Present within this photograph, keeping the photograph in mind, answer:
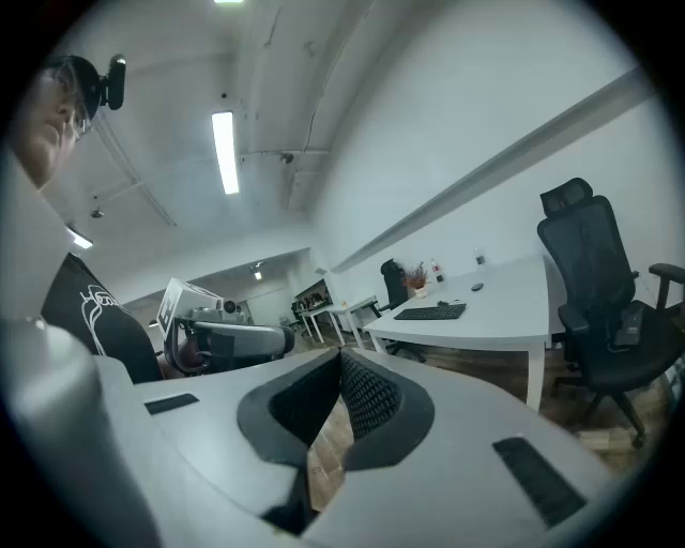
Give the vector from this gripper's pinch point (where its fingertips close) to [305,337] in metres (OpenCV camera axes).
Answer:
(-1.066, 1.864, 4.342)

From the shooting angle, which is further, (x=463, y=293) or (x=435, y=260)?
(x=435, y=260)

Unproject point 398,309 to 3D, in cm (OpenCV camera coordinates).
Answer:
(42.5, 29.1, 117.9)

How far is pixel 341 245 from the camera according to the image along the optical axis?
2687 mm

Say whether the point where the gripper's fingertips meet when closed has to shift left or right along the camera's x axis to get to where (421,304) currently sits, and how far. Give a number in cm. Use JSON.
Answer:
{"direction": "right", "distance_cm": 55.5}

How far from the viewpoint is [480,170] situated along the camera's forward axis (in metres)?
0.88

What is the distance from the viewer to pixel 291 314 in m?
5.35

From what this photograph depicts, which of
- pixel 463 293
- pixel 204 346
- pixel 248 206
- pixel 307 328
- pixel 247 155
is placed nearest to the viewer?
pixel 204 346

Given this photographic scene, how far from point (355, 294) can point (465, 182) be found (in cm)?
247.2

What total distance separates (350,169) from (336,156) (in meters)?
0.39

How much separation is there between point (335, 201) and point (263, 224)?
164.0cm

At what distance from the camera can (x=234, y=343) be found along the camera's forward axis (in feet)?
0.39

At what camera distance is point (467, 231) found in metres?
1.16

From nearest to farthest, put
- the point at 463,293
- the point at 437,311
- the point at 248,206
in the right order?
the point at 437,311 < the point at 463,293 < the point at 248,206

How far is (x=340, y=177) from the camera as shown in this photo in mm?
2123

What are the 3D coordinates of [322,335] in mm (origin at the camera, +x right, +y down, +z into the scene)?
(-518, 1663, 4034)

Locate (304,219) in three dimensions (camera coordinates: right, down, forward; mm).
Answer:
(-847, -1146, 3465)

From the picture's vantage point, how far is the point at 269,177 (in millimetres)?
2384

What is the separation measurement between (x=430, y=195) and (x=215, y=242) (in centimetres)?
345.9

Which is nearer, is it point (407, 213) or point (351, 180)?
point (407, 213)

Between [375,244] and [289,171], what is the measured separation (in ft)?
6.26

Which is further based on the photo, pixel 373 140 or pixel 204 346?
pixel 373 140

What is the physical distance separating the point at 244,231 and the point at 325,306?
2396 millimetres

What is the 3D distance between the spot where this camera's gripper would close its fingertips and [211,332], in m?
0.11

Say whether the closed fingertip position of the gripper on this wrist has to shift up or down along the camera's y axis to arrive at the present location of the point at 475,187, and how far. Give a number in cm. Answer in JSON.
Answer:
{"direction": "up", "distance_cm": 71.0}

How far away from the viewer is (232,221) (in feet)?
9.23

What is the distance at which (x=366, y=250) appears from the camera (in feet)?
7.93
